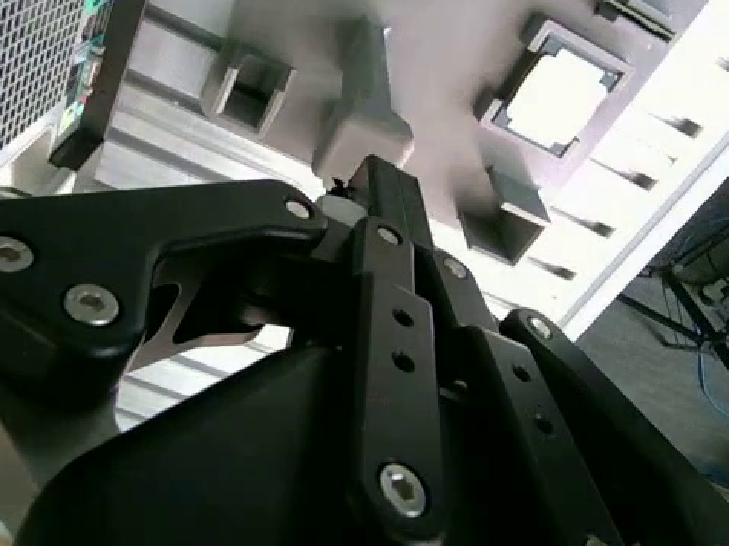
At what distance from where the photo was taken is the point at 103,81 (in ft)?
1.04

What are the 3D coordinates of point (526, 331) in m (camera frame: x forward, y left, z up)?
(0.118, -0.031, -0.011)

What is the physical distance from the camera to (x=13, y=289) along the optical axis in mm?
68

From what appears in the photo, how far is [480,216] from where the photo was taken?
0.39m

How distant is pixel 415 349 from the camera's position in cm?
8.9

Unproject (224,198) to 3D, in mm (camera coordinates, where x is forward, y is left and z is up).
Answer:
(105, 24, 13)

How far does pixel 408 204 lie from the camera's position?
0.478 ft

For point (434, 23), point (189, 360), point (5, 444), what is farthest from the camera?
point (189, 360)

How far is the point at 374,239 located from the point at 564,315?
0.36 metres

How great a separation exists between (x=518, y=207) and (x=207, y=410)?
0.29 meters

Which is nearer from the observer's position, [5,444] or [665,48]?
[5,444]

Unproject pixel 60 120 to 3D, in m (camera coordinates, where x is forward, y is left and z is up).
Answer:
(0.295, 0.153, 0.077)

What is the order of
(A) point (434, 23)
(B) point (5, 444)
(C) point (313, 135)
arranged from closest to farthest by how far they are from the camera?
(B) point (5, 444) < (A) point (434, 23) < (C) point (313, 135)

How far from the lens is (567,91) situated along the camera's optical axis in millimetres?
322

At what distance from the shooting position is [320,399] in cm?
8.0

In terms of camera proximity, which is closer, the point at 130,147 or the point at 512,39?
the point at 512,39

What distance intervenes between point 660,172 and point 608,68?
0.09 m

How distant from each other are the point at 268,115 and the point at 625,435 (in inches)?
9.67

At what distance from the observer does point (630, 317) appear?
152.1cm

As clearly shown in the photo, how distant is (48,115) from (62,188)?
3.9cm

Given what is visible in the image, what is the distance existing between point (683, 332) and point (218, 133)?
102.3 centimetres

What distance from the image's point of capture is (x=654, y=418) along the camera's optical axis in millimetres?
1731

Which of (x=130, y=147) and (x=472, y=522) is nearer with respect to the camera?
(x=472, y=522)
